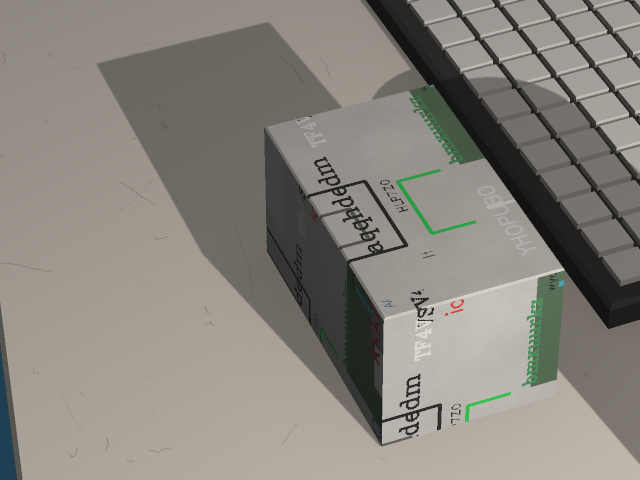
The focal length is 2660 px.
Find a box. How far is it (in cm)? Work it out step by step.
Location: (412, 263)
Edge pixels: (328, 111), (504, 410)
Size in the image = √((504 - 328)² + (410 - 111)²) = 347 px
Actual size ≈ 14.1 cm
Depth = focal length · actual size / size in the image = 2660 · 14.1 / 347 = 108.1 cm
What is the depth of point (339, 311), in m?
1.033
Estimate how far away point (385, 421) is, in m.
1.018
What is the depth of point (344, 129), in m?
1.066
